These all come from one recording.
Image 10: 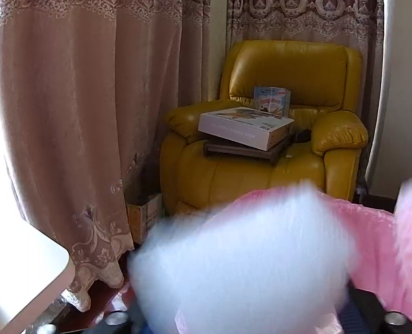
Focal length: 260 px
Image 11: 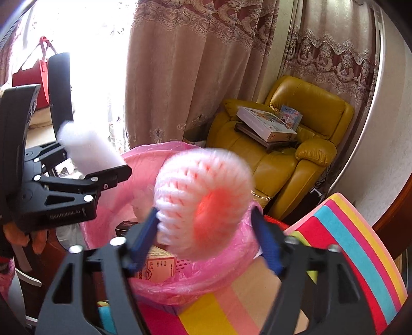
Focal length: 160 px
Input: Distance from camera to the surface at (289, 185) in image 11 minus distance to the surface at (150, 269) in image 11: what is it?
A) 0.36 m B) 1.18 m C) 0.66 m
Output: C
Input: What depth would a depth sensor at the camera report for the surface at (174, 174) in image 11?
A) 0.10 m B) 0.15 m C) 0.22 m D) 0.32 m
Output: A
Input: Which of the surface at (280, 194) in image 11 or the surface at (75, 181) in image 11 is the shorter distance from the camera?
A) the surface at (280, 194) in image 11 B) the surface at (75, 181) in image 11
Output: B
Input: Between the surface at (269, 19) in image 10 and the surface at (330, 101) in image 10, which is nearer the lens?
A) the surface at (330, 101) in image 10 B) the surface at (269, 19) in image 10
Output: A
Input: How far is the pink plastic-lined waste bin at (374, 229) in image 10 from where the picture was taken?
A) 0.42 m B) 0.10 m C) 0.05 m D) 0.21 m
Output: D
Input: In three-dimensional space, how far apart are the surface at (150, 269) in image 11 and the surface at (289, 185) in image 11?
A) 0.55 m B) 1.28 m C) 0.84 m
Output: C
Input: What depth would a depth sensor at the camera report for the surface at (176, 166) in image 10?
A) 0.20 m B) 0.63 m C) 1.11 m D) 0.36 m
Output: C
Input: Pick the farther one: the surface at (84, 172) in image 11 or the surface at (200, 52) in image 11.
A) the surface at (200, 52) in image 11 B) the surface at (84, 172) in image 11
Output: A
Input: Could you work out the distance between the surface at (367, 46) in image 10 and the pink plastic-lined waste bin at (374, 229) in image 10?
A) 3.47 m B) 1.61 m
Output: B
